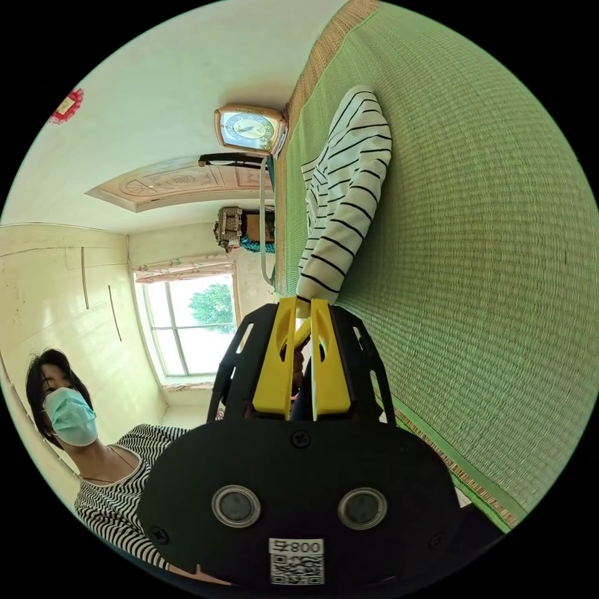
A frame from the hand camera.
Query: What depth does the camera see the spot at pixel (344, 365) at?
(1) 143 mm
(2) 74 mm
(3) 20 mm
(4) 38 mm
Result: (2)
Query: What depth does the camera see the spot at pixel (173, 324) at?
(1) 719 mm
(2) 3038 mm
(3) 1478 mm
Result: (2)
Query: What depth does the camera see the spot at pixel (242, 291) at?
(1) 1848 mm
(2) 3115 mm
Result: (2)
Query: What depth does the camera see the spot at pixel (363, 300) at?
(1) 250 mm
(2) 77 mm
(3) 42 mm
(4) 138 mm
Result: (1)
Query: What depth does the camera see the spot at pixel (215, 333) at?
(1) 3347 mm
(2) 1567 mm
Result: (1)
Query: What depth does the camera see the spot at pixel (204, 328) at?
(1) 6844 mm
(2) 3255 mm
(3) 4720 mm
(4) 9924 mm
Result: (2)
